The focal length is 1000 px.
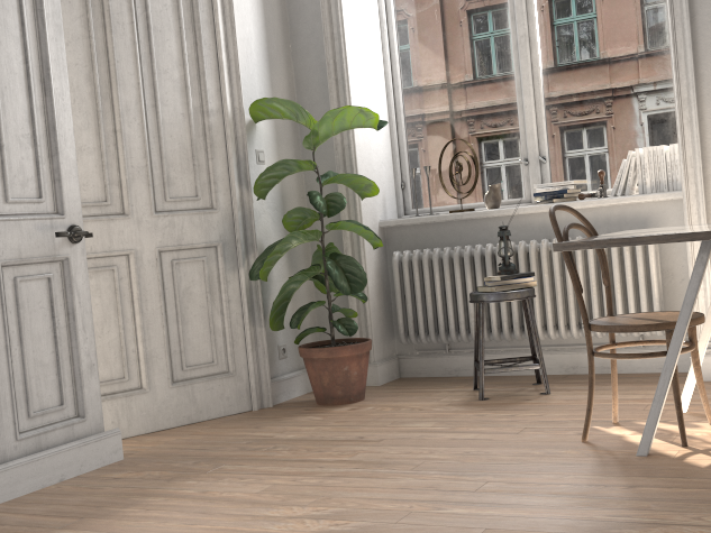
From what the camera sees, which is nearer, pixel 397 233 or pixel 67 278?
pixel 67 278

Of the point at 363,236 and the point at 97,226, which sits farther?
the point at 363,236

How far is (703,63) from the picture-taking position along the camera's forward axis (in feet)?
15.5

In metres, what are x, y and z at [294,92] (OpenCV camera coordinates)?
(-0.35, -1.02, 5.83)

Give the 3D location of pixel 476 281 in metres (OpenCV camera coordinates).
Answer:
(0.67, 0.08, 5.47)

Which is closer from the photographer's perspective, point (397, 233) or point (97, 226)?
point (97, 226)

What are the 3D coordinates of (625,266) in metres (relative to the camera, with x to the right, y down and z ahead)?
(1.39, 0.00, 5.08)

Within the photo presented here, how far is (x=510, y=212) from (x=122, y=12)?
2.27 metres

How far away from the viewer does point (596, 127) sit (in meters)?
5.51

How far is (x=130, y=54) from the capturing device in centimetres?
491

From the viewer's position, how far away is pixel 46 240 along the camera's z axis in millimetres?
4103

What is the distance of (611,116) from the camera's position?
5.47 meters

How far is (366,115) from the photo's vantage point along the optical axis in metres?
5.10

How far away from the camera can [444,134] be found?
595 cm

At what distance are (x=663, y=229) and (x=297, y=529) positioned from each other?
1.91m

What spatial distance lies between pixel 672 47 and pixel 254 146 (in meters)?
2.22

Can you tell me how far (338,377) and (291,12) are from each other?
2.17m

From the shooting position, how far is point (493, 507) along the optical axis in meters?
3.05

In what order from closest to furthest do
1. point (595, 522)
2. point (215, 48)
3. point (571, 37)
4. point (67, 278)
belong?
point (595, 522) < point (67, 278) < point (215, 48) < point (571, 37)

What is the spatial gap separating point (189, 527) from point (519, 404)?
6.60ft

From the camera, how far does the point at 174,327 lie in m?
5.02

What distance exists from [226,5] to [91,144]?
108 centimetres

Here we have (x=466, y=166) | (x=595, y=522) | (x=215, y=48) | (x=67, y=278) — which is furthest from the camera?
(x=466, y=166)
